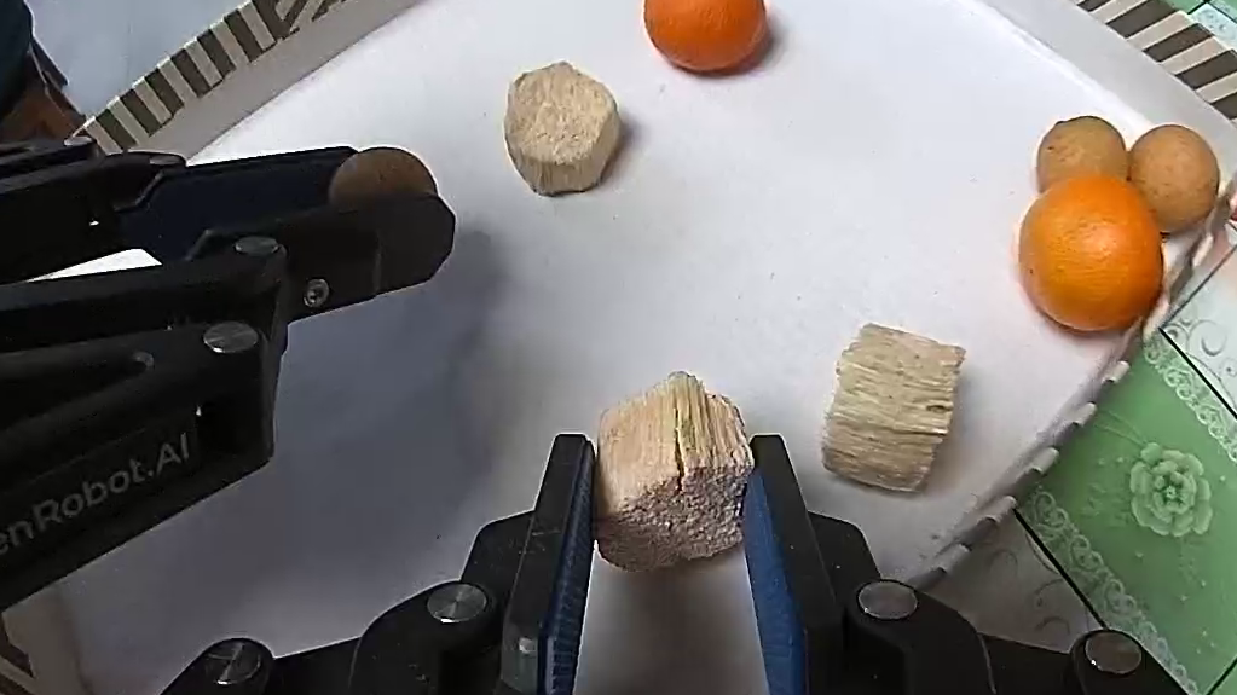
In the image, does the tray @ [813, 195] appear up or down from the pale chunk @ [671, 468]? up
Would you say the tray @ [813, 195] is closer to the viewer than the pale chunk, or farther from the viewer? farther
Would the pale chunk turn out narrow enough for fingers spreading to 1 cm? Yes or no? No
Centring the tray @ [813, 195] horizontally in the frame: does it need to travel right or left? left
